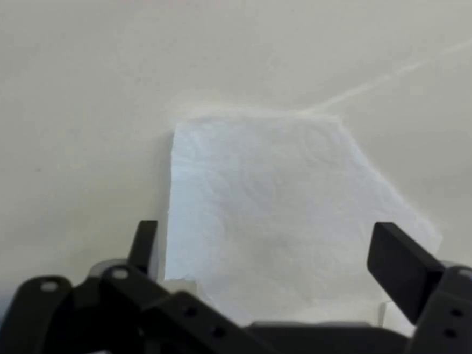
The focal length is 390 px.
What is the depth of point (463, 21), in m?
0.186
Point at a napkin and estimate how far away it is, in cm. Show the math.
Position in the image: (272, 183)
Endpoints: (167, 219), (427, 219)
Span in the image = 427 - 167 = 260 px
True span ≈ 16.1 cm
Depth = focal length × true span / span in the image = 390 × 16.1 / 260 = 24.2 cm
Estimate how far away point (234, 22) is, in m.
0.179
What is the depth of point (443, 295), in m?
0.097
